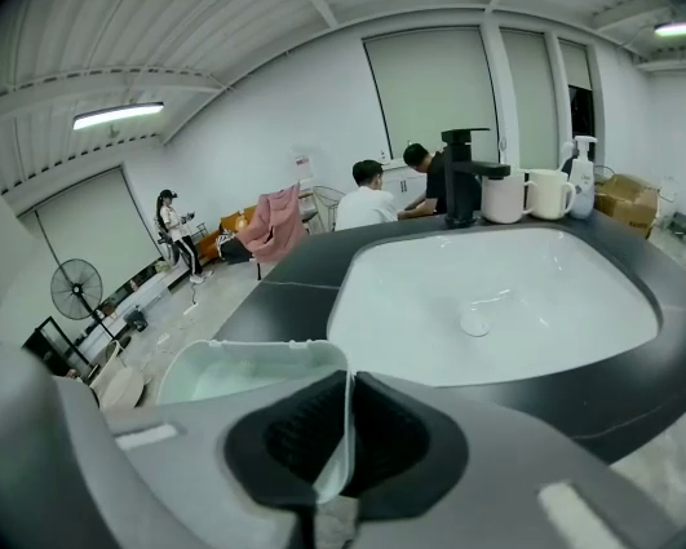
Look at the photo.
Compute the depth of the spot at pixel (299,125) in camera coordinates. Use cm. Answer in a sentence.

Relative to the camera, the spot at pixel (299,125) sits at a depth of 235.5 cm.

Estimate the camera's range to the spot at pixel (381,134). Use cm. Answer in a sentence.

The spot at pixel (381,134) lies at roughly 223.8 cm from the camera.

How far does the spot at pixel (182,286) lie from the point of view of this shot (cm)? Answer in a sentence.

From the viewpoint of this photo, the spot at pixel (182,286) is 290.7 cm away.

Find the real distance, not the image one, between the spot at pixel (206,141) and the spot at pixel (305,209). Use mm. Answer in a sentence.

A string stretched from the spot at pixel (206,141) to the spot at pixel (305,209) would measure 2365 mm.

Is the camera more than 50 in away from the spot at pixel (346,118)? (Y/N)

Y

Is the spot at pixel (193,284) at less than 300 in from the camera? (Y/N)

Y

